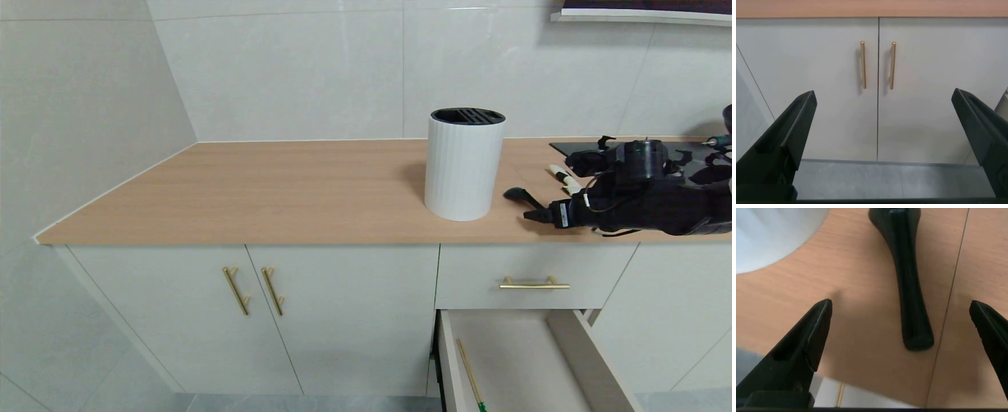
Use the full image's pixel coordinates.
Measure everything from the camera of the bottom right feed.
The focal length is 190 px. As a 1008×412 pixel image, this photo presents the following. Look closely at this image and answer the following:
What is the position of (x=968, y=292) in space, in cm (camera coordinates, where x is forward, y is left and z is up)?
(13.8, -7.5, 1.3)

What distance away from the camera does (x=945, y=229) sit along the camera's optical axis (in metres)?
0.16

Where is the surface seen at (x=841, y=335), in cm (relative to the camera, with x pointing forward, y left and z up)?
(13.7, 2.1, -1.9)

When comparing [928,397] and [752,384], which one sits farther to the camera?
[928,397]

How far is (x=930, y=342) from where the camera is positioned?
123 millimetres

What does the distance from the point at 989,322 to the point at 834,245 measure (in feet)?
0.43

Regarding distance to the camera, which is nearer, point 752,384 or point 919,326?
point 752,384

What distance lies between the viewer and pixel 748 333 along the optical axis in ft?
0.47

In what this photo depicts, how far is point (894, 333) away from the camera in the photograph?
133 millimetres

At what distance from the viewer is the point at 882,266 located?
0.496ft

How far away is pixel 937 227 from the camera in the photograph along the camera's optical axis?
16.0 cm

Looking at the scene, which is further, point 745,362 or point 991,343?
point 745,362

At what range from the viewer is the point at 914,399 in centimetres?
12.0

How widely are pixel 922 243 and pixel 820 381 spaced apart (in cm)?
13.5

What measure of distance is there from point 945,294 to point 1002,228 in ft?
0.29

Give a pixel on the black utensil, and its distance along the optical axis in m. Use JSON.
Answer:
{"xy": [907, 287], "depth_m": 0.128}

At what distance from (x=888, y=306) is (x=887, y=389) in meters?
0.06

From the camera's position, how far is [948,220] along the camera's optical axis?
0.16 metres
